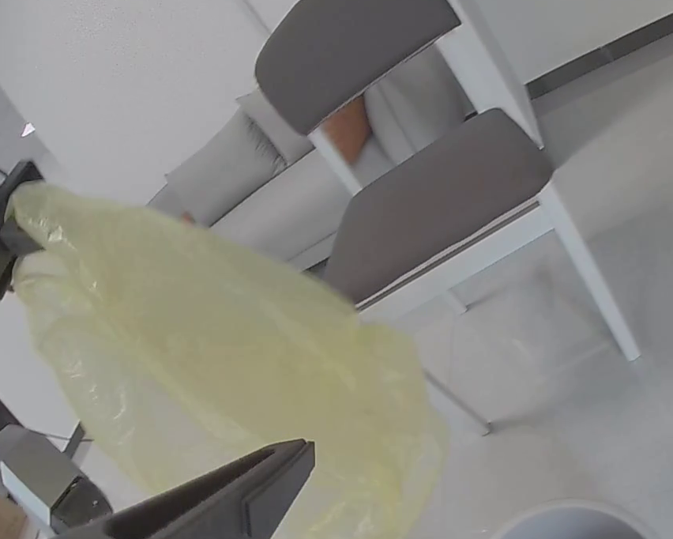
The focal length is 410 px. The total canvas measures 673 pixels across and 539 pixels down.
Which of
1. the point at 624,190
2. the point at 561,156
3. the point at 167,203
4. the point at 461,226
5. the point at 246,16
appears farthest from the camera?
the point at 167,203

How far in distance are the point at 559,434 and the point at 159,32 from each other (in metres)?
2.580

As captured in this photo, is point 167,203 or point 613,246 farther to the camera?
point 167,203

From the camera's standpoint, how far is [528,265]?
984mm

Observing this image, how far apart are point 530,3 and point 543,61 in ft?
0.906

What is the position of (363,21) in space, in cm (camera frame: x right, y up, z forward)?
(2.3, 44.9, 69.3)

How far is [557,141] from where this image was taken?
4.277 ft

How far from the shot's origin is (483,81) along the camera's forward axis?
1.105 metres

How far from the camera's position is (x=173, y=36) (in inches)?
83.21

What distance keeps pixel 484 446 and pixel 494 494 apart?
0.106m

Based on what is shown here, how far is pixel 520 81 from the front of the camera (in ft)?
5.468

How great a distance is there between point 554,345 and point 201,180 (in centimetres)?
197.8

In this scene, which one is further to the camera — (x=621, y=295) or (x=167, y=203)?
(x=167, y=203)

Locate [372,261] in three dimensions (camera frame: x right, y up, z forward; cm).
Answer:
(4.8, 1.0, 57.1)

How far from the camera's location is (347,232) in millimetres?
712

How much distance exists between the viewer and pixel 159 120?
7.976ft

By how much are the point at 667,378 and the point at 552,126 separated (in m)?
1.200

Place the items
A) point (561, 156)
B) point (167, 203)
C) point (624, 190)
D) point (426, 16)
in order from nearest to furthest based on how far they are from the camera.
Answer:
1. point (426, 16)
2. point (624, 190)
3. point (561, 156)
4. point (167, 203)

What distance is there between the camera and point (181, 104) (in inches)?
91.51

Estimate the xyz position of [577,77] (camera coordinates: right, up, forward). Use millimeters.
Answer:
(1058, 907, 1547)

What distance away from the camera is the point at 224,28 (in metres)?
2.004

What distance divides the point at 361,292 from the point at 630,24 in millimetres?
1806

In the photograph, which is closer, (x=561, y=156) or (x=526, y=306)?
(x=526, y=306)
